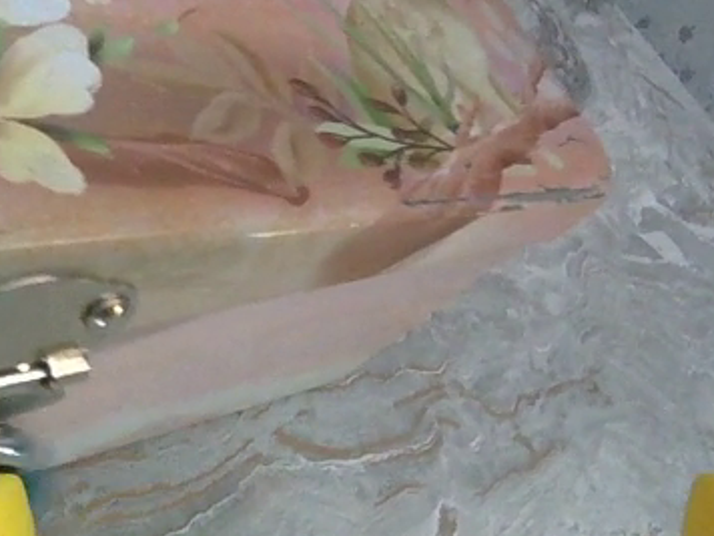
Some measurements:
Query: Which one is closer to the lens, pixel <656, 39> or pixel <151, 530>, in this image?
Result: pixel <151, 530>
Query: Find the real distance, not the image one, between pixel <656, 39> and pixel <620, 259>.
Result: ~35.4 cm
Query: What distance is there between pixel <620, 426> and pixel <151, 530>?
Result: ~17.4 cm
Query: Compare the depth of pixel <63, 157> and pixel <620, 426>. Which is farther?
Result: pixel <620, 426>
